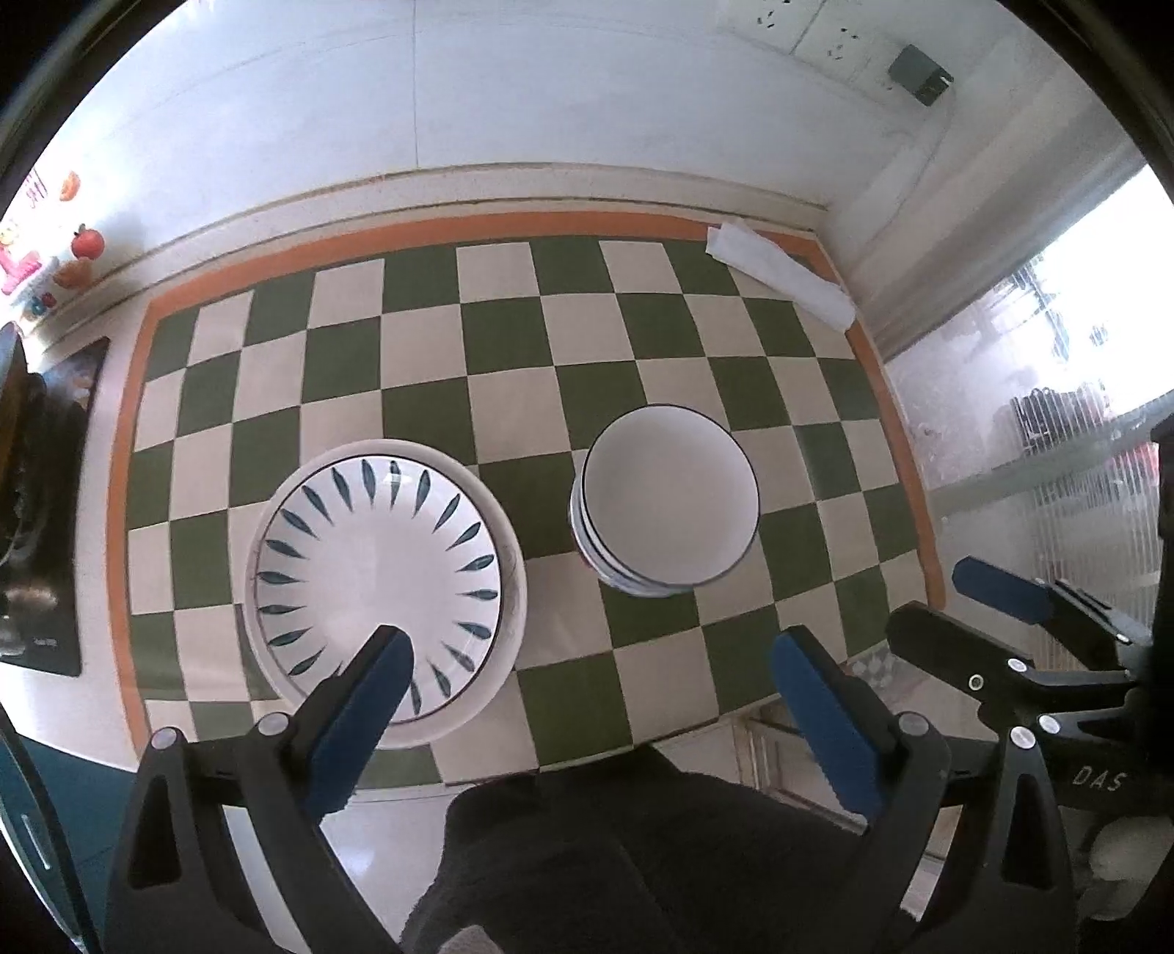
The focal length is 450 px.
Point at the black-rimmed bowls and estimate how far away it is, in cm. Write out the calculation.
Pixel: (665, 500)
Edge pixels: (607, 425), (718, 579)
Apparent span = √((718 − 607)² + (579 − 425)²) = 190 px
Actual span ≈ 11.1 cm
Distance = focal length × actual span / apparent span = 450 × 11.1 / 190 = 26.3 cm
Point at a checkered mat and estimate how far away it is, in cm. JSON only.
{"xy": [412, 331], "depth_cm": 36.0}
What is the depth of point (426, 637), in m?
0.280
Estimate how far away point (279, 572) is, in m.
0.261
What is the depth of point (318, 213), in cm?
35.3
